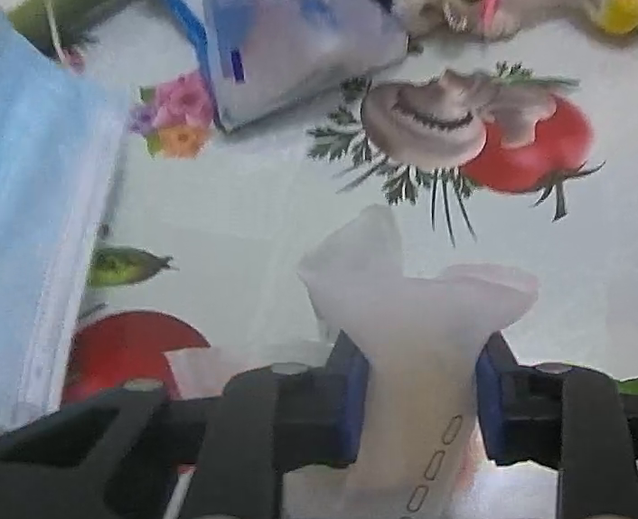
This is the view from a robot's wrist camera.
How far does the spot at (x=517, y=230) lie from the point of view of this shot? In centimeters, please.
25.5 centimeters
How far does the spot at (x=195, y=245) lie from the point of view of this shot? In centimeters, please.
26.7 centimeters
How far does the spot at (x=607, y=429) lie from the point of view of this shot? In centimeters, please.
8.3 centimeters
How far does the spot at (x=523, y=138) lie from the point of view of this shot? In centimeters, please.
27.9 centimeters
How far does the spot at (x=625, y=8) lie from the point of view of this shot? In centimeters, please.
28.5 centimeters
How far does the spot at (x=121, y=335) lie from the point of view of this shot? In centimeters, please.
24.8 centimeters
